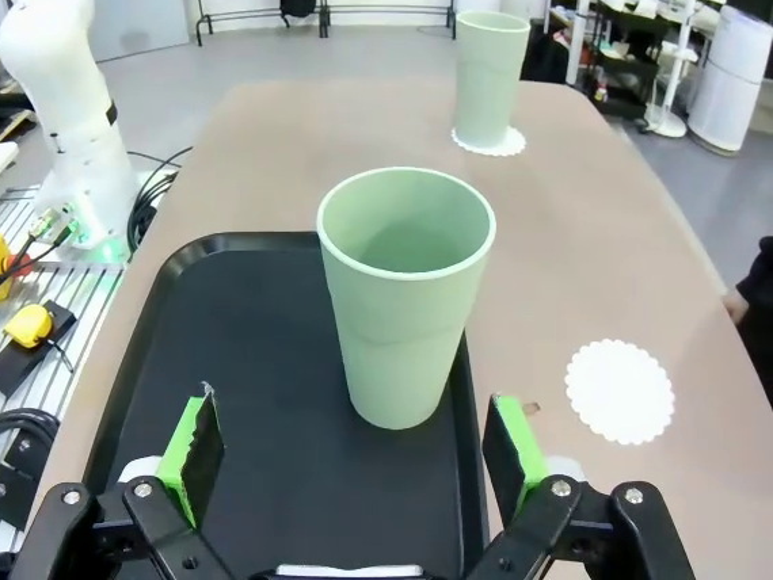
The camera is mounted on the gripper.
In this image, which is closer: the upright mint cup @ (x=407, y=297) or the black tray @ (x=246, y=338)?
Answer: The upright mint cup.
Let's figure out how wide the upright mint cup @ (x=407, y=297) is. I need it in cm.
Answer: Around 7.4 cm.
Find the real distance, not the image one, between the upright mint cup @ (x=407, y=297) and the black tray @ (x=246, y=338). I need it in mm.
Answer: Around 207 mm.
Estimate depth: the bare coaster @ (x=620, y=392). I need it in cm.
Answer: Around 33.1 cm.
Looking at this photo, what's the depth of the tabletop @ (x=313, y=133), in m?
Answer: Around 0.625 m.
